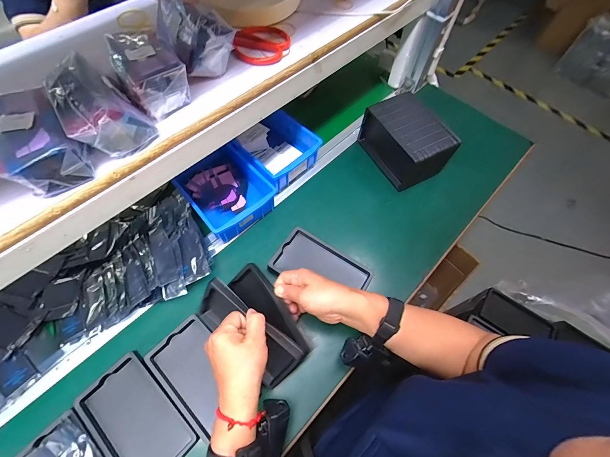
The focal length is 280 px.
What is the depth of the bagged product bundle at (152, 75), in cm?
33.6
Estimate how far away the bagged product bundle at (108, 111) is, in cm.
30.4
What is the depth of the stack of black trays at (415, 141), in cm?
59.2
